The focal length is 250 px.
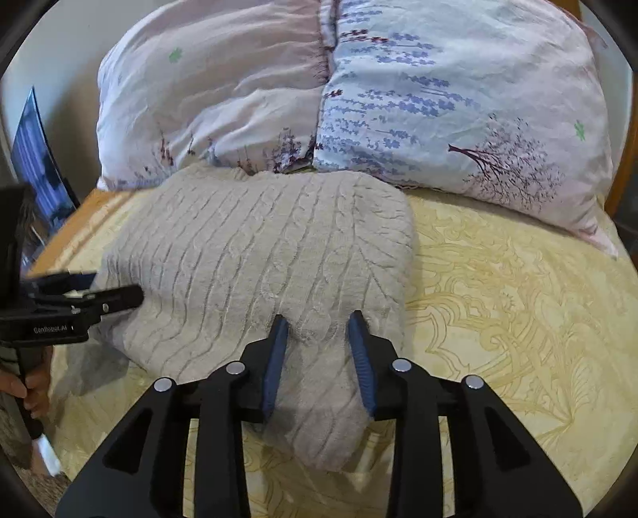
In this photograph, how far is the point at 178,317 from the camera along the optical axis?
0.430 feet

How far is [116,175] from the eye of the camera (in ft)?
1.151

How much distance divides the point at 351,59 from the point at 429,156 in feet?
0.457

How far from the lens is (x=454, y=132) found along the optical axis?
7.35 inches

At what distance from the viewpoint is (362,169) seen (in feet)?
0.810

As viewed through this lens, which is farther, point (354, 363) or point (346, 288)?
point (346, 288)

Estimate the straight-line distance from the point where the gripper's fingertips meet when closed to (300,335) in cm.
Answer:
2.1

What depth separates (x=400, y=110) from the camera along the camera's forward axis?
0.200 metres

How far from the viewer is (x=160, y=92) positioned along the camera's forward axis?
234 millimetres

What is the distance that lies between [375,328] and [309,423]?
0.173 feet

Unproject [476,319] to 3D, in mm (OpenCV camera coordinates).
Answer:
(112, 43, 145)

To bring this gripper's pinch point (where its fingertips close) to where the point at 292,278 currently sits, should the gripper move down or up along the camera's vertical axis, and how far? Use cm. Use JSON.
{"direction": "up", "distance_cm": 2.6}

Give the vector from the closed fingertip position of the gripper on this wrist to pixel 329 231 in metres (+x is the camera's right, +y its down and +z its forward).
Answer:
(0.006, -0.053, 0.021)

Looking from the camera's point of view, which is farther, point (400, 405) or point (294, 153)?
point (294, 153)

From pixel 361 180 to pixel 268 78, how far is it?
0.638 ft

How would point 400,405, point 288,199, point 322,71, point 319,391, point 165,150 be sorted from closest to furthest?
point 400,405 → point 319,391 → point 288,199 → point 322,71 → point 165,150

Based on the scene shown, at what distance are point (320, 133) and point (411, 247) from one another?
0.192 meters

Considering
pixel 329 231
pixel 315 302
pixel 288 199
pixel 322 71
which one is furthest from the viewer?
pixel 322 71

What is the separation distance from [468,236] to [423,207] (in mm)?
56

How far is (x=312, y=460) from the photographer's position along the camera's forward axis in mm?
74

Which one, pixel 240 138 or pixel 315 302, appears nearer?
pixel 315 302

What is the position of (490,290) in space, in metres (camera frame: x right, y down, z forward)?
(0.136, 0.025, 0.159)

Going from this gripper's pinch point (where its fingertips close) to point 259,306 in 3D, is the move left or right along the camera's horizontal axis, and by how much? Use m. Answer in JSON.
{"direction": "left", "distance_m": 0.031}

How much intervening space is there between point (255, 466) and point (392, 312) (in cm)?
11.3

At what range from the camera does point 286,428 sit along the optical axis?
8.3cm

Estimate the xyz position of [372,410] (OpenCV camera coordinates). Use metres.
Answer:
(0.017, 0.047, 0.065)

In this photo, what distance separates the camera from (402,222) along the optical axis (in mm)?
161
